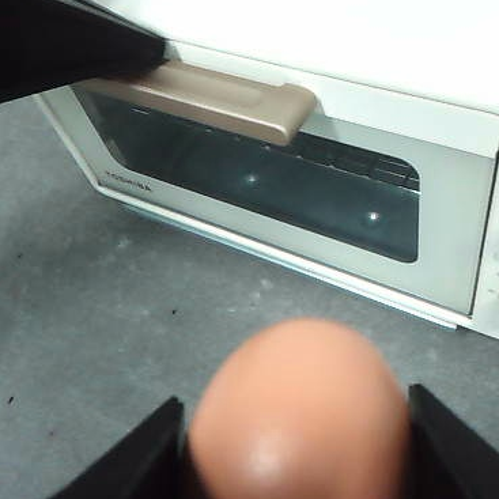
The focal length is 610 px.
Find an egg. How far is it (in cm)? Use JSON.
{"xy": [295, 496], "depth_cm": 9.1}
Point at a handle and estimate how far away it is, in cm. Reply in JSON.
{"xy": [268, 113], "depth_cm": 25.7}
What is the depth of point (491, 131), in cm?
23.5
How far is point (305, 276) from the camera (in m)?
0.437
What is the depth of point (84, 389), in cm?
41.4
